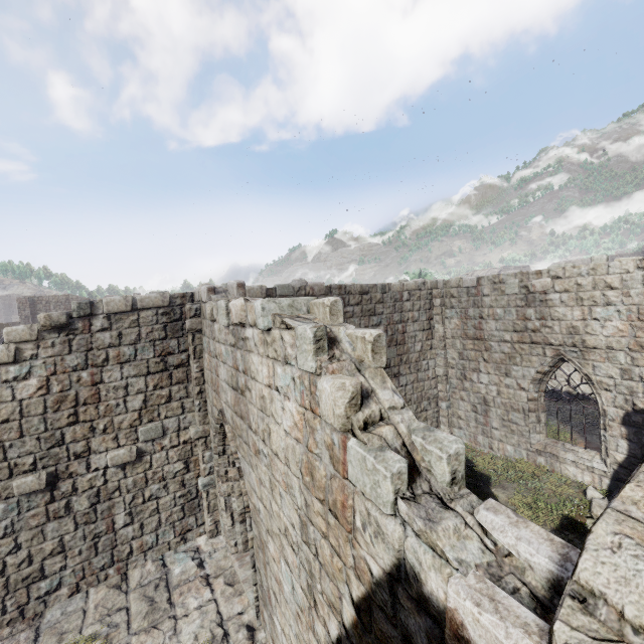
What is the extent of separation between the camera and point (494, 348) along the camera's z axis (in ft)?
38.2

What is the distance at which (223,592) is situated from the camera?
731 cm

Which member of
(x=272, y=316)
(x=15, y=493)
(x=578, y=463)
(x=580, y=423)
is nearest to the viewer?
(x=272, y=316)

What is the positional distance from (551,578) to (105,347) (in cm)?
883

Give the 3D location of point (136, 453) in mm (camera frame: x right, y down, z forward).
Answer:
(-4698, 3323, 8148)

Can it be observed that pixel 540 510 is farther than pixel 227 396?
Yes

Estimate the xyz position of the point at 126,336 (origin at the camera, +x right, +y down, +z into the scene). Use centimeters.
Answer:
(-482, 36, 793)

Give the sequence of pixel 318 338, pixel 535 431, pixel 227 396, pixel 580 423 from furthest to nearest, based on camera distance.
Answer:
pixel 580 423 → pixel 535 431 → pixel 227 396 → pixel 318 338

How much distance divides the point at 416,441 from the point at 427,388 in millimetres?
11516

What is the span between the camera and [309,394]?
3291mm

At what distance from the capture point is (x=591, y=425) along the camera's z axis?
13.5m

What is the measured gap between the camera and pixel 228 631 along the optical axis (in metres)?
6.46

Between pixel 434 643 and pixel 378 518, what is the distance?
0.72 meters

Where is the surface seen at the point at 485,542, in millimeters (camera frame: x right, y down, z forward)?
(1023, 1381, 2014)

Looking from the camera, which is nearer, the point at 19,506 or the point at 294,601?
the point at 294,601

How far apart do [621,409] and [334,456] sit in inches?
393

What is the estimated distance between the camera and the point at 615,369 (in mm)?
8750

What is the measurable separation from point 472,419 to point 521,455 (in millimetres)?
1994

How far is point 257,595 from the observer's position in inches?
253

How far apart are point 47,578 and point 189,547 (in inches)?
119

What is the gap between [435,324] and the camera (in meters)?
13.5

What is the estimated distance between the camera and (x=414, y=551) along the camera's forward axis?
209cm

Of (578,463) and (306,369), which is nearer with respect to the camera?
(306,369)
